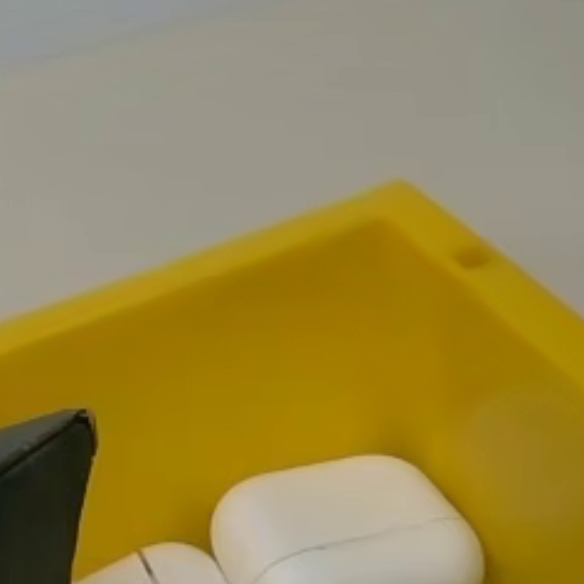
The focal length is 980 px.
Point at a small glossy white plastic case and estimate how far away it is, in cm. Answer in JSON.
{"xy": [353, 531], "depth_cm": 19.4}
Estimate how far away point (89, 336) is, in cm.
17.8
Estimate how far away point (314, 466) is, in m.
0.21
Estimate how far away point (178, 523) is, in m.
0.21
